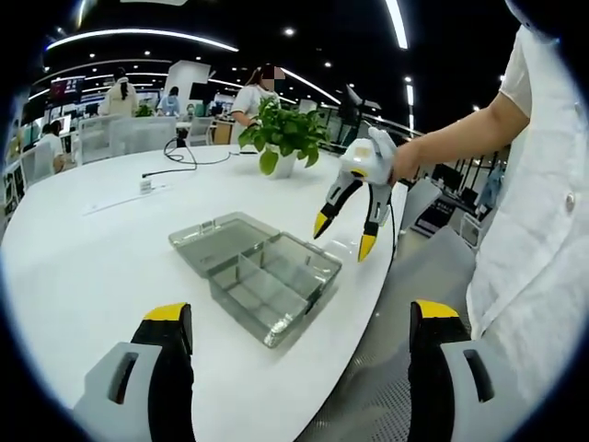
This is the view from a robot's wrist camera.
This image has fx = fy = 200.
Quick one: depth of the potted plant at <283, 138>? The estimated depth of the potted plant at <283, 138> from the camera is 26.4 in.
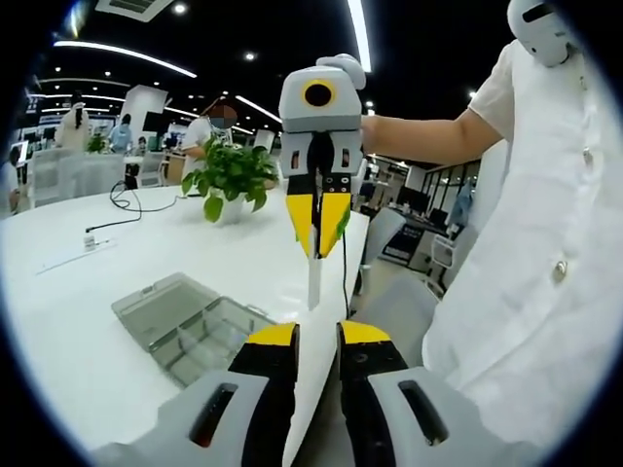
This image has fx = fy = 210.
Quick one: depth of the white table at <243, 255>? The estimated depth of the white table at <243, 255> from the camera is 21.0 in.
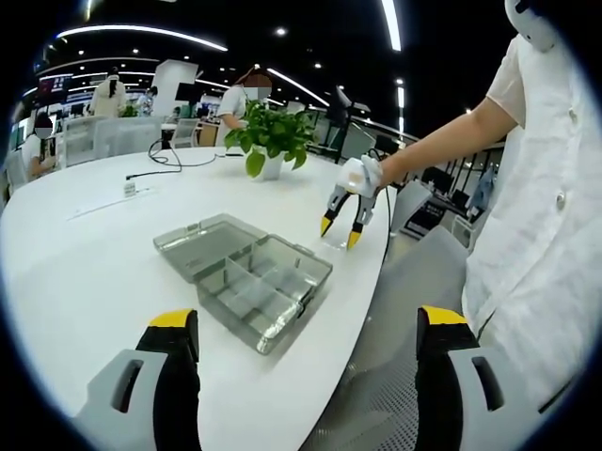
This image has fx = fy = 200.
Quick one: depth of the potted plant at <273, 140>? The estimated depth of the potted plant at <273, 140> from the camera is 26.1 in.
